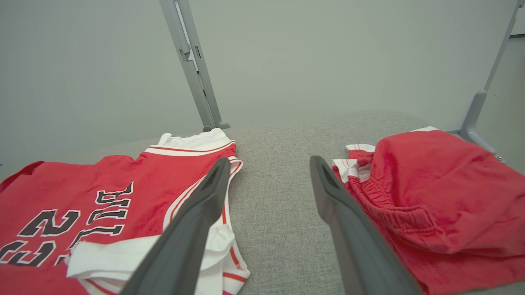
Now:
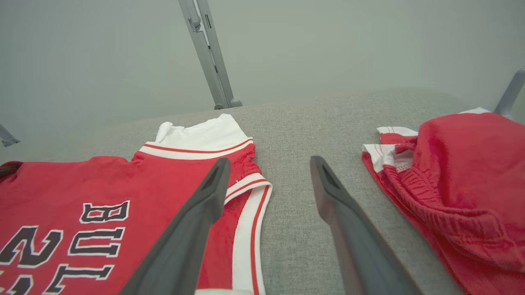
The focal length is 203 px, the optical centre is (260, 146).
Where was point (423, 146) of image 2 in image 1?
[378, 159]
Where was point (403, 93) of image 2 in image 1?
[371, 115]
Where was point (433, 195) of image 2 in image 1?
[386, 199]
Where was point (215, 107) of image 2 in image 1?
[203, 129]
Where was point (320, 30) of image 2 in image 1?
[300, 60]
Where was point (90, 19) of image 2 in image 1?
[85, 47]
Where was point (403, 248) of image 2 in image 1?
hidden
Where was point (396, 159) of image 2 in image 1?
[359, 171]
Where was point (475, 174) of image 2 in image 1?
[419, 180]
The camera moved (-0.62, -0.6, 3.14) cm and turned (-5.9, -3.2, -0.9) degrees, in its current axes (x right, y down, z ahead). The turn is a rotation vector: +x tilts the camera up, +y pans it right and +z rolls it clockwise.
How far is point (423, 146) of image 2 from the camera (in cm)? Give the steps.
Match in image 1: (378, 159)
Lens distortion: small
Without the rotation = (378, 159) rotated by (5.9, 3.2, 0.9) degrees = (393, 140)
Shift in x = 393 − 423 = -30 px
Pixels from centre = 393 − 260 = 133 px
Depth = (focal length × move right − pixels from centre × move ahead) ÷ shift = (203 × (-0.62) − 133 × 3.14) ÷ (-30) = (-125.86 − 417.62) ÷ (-30) = -543.48 ÷ (-30) = 18.1 cm
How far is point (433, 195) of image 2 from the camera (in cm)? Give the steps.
Match in image 1: (386, 199)
Lens distortion: too large to triangulate
Depth ≈ 15.0 cm
